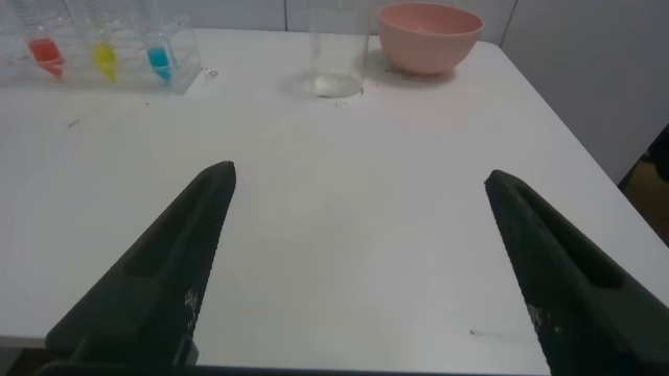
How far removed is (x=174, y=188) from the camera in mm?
312

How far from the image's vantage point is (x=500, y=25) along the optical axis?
61.1 cm

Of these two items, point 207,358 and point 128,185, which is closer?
point 207,358

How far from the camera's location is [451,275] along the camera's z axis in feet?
0.831

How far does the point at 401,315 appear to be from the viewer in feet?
0.751

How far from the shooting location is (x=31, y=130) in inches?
14.76

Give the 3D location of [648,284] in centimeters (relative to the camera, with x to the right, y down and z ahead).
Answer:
(23.7, 7.0, 25.2)

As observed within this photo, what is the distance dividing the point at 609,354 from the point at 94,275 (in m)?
0.291

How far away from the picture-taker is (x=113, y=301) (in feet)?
0.226

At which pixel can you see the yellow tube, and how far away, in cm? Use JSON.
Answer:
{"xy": [104, 55], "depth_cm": 43.2}

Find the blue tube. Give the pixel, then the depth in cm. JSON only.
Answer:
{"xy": [157, 55], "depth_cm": 42.1}

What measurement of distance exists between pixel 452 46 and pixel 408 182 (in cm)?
22.5

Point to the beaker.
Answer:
[338, 47]

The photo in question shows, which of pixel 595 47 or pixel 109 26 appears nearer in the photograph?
pixel 109 26

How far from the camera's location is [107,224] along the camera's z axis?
0.280m

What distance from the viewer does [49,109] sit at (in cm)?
40.7

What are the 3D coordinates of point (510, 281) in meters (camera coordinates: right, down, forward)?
(0.132, 0.067, 0.250)

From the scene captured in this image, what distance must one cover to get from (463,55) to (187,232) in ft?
1.567

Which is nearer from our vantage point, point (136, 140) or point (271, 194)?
point (271, 194)

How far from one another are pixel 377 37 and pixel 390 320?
540 millimetres
